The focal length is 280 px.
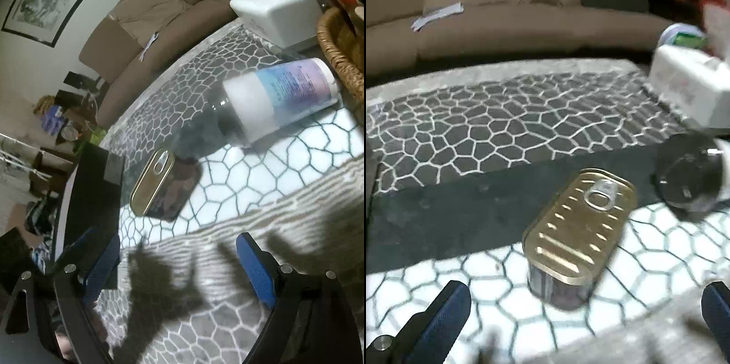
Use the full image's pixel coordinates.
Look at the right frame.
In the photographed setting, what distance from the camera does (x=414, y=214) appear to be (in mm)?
240

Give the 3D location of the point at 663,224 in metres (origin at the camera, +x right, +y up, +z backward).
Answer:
(0.108, -0.039, -0.244)

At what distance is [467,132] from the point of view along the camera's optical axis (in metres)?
0.336

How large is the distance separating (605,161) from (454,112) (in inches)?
8.76

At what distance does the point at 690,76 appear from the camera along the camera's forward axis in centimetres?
35.1

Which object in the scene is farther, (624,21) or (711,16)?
(624,21)

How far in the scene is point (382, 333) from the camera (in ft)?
0.514

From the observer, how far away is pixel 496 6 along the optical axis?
1.052 m

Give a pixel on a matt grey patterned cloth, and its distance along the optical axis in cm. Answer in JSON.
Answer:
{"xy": [506, 125], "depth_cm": 35.0}

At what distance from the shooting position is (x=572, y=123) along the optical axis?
1.186 feet

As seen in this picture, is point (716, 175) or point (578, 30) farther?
point (578, 30)

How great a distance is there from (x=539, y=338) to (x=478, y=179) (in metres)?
0.166

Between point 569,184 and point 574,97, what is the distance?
257mm

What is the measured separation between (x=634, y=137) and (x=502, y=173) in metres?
0.179

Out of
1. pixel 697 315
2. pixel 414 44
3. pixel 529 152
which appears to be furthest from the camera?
pixel 414 44

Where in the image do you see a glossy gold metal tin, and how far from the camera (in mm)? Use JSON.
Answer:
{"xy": [580, 229], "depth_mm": 174}

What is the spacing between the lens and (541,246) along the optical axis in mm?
163

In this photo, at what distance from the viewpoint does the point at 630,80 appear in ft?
1.611

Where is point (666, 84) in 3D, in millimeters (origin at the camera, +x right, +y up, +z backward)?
(188, 164, -406)
